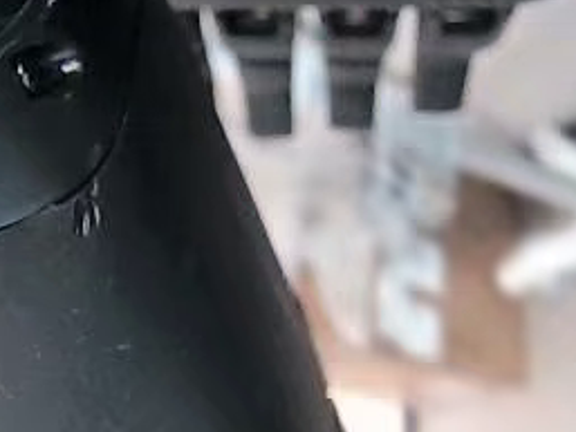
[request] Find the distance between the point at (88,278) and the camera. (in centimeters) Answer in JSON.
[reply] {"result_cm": 7.1}
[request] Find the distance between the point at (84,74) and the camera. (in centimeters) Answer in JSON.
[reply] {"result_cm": 6.4}
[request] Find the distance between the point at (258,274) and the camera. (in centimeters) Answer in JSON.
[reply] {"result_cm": 8.6}
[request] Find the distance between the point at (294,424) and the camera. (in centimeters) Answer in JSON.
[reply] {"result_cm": 9.5}
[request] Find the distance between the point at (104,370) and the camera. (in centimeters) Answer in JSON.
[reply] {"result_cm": 7.7}
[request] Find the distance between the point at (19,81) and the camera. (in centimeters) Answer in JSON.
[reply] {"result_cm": 6.1}
